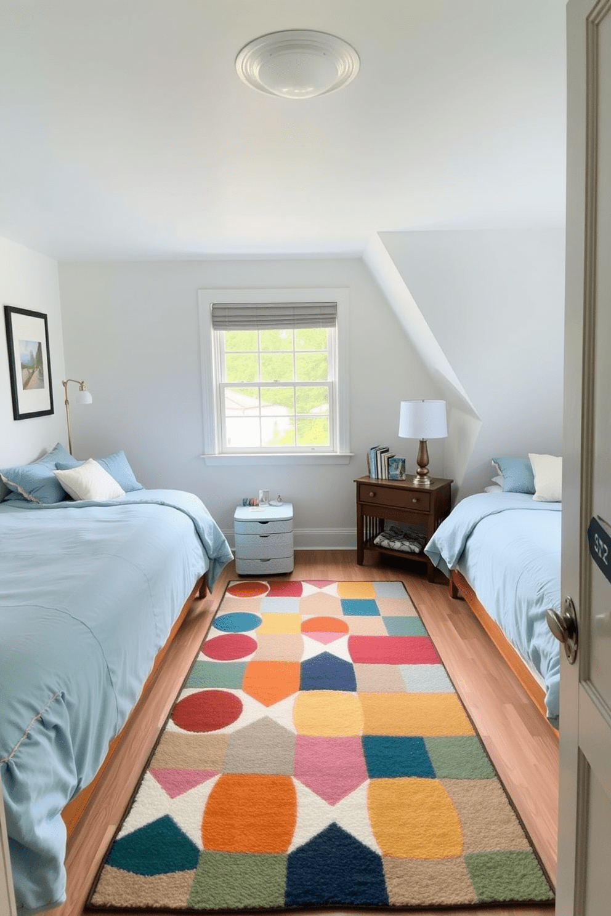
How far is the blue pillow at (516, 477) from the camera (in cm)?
400.8
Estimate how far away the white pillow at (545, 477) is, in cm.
375.0
